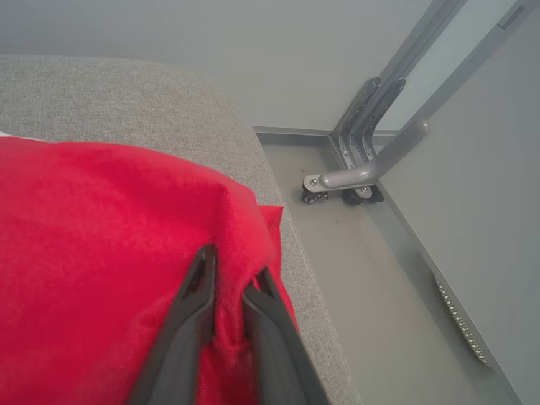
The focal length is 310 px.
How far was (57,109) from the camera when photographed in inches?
9.34

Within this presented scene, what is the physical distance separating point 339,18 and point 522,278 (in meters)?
0.540

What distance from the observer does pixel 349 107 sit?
809mm

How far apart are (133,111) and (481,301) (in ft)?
2.147

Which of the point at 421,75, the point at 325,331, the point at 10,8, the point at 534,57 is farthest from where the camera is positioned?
the point at 421,75

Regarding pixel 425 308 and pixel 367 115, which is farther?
pixel 367 115

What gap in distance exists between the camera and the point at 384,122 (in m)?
0.875

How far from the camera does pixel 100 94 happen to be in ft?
0.880

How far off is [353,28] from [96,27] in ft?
1.514

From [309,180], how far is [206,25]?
0.363 meters

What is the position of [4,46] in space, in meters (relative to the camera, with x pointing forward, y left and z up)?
(0.442, 0.422, 0.254)

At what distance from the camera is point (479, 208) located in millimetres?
592

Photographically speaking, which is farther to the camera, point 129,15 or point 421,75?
point 421,75

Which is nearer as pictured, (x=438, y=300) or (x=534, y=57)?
(x=534, y=57)

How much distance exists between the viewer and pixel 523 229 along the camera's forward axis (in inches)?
20.92

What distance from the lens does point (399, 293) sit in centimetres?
67.1

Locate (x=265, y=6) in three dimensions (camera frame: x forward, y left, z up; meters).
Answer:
(0.540, 0.010, 0.328)

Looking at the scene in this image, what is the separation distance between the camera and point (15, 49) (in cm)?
45.0

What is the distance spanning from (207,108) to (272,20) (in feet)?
1.103

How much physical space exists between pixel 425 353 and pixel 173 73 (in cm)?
64.9

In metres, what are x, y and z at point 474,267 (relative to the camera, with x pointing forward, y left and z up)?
(0.604, -0.370, -0.120)

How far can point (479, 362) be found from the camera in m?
0.636

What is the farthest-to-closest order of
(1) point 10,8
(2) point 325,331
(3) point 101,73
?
(1) point 10,8 → (3) point 101,73 → (2) point 325,331
